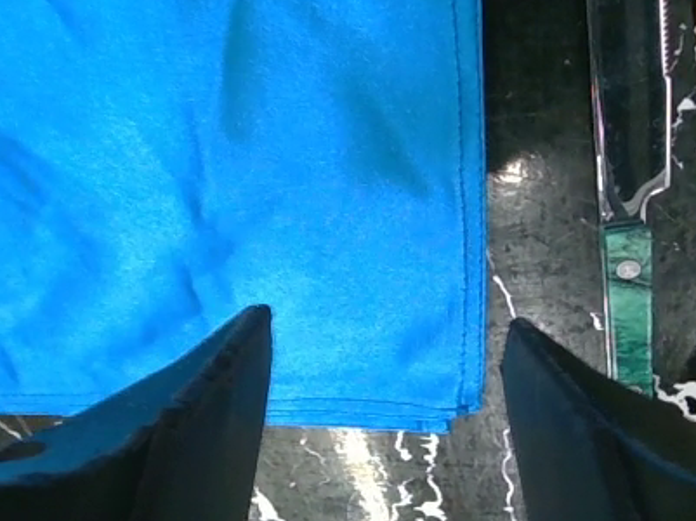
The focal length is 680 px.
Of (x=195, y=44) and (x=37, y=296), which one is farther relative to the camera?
(x=37, y=296)

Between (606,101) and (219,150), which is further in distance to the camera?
(219,150)

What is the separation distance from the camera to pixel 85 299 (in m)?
0.217

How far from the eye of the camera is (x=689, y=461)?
0.071 meters

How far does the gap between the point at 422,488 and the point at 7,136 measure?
7.07 inches

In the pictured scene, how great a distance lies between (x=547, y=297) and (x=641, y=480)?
0.133m

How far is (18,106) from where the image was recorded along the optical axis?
0.181 metres

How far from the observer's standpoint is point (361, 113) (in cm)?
16.9

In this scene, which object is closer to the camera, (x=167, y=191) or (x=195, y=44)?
(x=195, y=44)

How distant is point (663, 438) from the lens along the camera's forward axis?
3.13 inches

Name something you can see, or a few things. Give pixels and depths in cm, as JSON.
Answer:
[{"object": "green-handled knife", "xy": [629, 306], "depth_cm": 18.3}]

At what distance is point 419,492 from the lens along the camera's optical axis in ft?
0.830

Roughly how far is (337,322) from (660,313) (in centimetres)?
9.5

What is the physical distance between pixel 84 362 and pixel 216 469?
0.468 feet

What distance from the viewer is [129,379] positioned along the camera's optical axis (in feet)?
0.764

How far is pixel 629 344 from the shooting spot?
0.191m

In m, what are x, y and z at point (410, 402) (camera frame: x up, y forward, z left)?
(-0.045, 0.217, -0.020)

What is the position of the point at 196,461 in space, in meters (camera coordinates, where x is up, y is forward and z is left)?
(-0.028, 0.098, 0.021)
